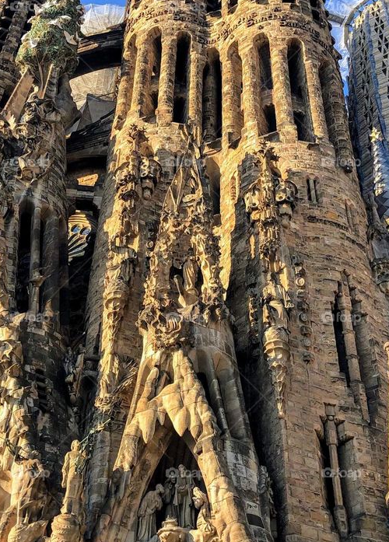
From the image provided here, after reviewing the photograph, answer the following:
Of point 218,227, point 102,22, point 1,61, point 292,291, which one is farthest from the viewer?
point 102,22

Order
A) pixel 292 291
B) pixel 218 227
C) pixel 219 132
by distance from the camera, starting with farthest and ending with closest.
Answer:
pixel 219 132, pixel 218 227, pixel 292 291

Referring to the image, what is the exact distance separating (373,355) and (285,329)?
5.71 feet

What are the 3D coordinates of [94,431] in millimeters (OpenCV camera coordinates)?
(-1599, 2563, 14400)

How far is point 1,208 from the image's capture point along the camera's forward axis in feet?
61.8

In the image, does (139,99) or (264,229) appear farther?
(139,99)

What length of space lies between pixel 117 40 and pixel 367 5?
12.4 meters

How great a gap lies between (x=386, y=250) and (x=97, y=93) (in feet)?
60.1

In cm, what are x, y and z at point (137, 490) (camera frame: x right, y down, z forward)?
(-83, 316, 1301)

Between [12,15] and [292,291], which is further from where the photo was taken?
[12,15]

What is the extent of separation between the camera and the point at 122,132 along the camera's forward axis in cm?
2217

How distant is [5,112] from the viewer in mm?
23541

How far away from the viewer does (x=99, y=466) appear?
1394 centimetres

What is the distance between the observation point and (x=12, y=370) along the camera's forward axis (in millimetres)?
15389

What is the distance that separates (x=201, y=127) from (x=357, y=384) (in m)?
9.43

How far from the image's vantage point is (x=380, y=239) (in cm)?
2038

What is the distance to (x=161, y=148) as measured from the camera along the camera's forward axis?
21.4m

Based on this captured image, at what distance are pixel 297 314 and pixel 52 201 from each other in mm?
7050

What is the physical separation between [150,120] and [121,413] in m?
10.1

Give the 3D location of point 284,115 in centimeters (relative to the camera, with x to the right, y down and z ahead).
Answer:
(205, -356, 2082)

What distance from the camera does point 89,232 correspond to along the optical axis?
1009 inches

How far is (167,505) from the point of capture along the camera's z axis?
42.8 feet

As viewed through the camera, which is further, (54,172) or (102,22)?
(102,22)
